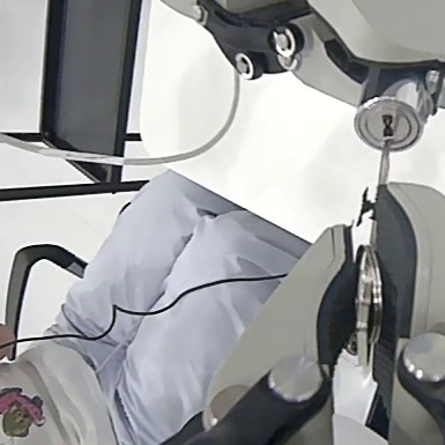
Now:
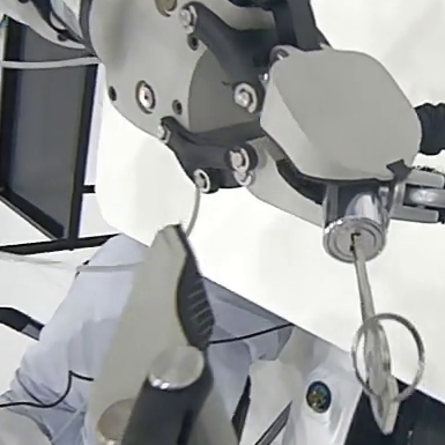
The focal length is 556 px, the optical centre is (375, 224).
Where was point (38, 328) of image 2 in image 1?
[82, 266]
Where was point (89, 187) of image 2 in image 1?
[133, 135]
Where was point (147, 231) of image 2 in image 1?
[190, 166]
